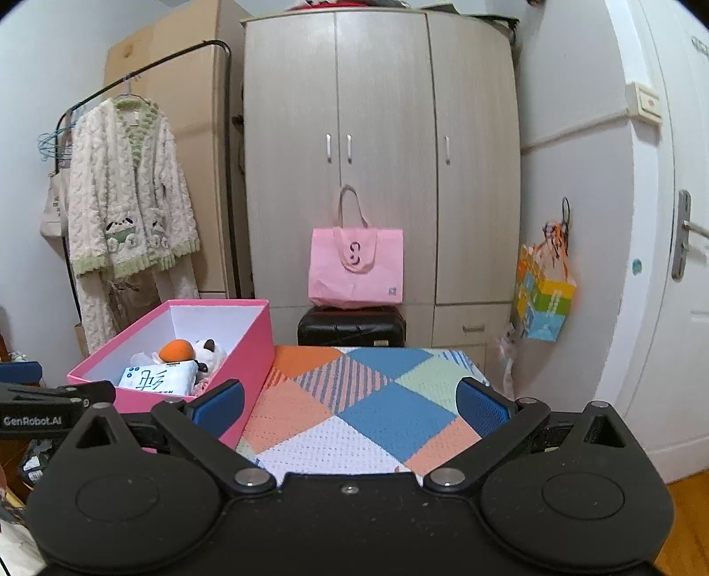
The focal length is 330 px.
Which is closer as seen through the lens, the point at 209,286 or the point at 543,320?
the point at 543,320

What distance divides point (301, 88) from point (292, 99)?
0.176 ft

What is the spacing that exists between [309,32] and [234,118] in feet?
1.717

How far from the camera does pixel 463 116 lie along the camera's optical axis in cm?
101.3

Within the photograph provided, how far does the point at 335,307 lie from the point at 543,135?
97.9 centimetres

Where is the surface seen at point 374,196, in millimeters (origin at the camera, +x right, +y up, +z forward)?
(90, 389, 1122)

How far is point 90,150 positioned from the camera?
70.5 centimetres

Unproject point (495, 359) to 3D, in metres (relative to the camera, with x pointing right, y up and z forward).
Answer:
(0.596, -0.212, 1.248)

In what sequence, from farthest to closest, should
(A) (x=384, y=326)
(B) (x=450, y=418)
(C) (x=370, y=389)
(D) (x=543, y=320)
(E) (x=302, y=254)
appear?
(E) (x=302, y=254), (A) (x=384, y=326), (D) (x=543, y=320), (C) (x=370, y=389), (B) (x=450, y=418)

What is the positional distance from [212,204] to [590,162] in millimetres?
1345

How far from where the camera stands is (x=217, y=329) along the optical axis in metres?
0.553

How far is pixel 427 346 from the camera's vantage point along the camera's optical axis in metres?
1.316

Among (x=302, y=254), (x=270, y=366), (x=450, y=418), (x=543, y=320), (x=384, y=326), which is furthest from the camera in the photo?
(x=302, y=254)

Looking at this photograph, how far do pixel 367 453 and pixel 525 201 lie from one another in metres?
1.173

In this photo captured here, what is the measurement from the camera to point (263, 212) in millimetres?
1143

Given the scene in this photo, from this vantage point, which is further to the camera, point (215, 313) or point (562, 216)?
point (562, 216)

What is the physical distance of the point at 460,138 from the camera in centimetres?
104.2

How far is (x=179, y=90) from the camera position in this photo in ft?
3.486

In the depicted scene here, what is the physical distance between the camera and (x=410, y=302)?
1.250m

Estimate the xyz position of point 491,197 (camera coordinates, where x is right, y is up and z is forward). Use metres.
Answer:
(0.535, 0.411, 1.112)

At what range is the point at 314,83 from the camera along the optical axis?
983 millimetres

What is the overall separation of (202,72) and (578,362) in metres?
1.731

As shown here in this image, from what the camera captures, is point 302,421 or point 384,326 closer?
point 302,421
